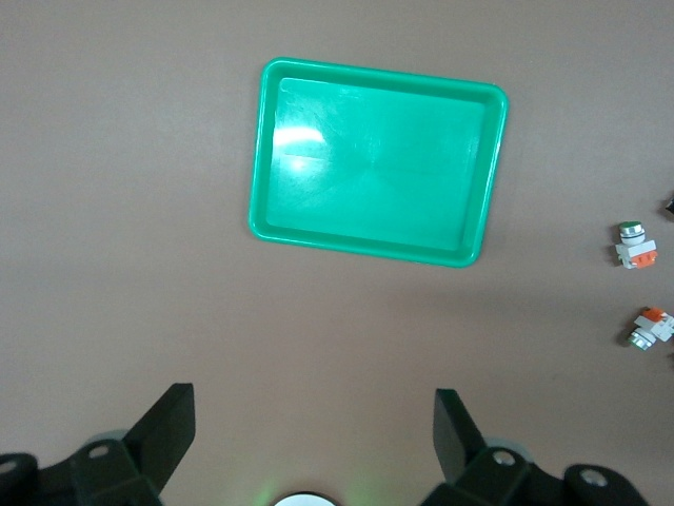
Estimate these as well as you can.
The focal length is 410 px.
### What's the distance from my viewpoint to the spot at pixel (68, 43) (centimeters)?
I'd say 57.5 cm.

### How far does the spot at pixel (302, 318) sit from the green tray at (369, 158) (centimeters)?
Approximately 26.4 cm.

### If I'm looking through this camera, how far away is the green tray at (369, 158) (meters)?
About 0.589 m from the camera.

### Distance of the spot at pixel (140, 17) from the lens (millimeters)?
Approximately 564 mm.

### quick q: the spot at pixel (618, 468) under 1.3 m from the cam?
Yes.

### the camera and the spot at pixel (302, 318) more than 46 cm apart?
Yes.

